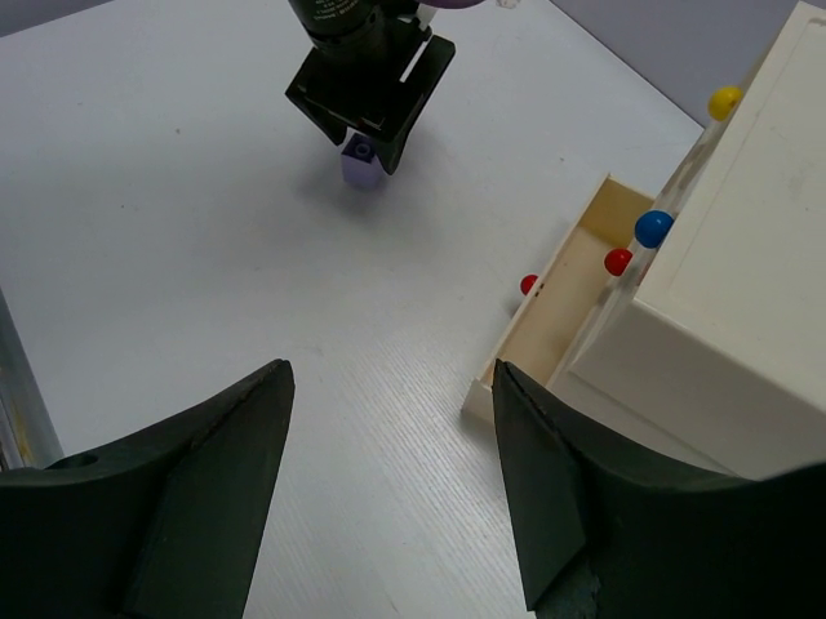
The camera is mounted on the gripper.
Query: To slide the blue knob toward the centre of the photo, which side of it should you push on, right or left?
(A) left (B) right
Result: (B)
Query: Switching sharp focus from the blue knob to the small purple lego at pixel column 363, row 170, should the focus distance move nearer or farther?
(A) farther (B) nearer
Result: (A)
Query: If the small purple lego at pixel column 363, row 170 should be pushed away from the blue knob, do the fingers go on its left or right side in the camera image?
(A) left (B) right
Result: (B)
Query: A laser rangefinder at the camera fires one pulse that strikes both the blue knob and the small purple lego at pixel column 363, row 170. Does the reflection off the blue knob come back later?
(A) no (B) yes
Result: (A)
